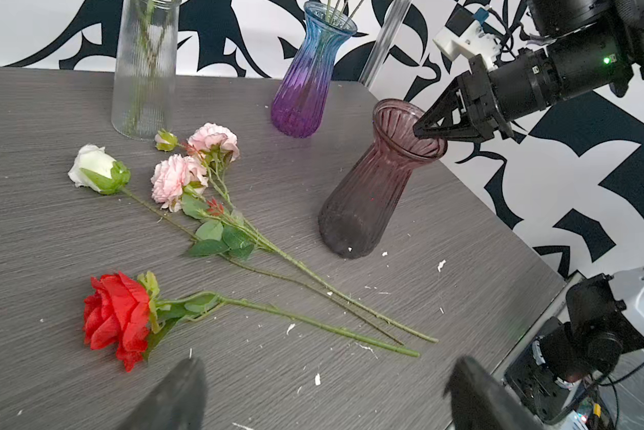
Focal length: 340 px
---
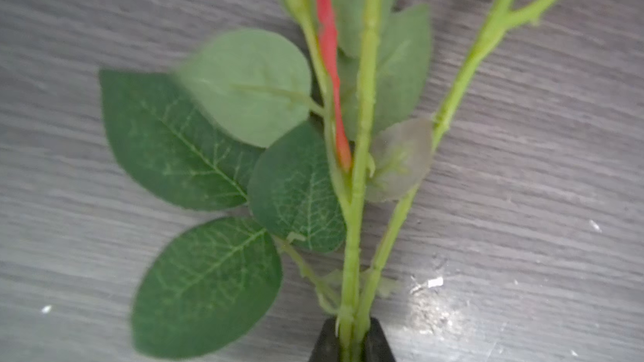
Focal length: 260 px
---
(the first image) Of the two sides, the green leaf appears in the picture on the left.
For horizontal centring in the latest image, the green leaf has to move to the right.
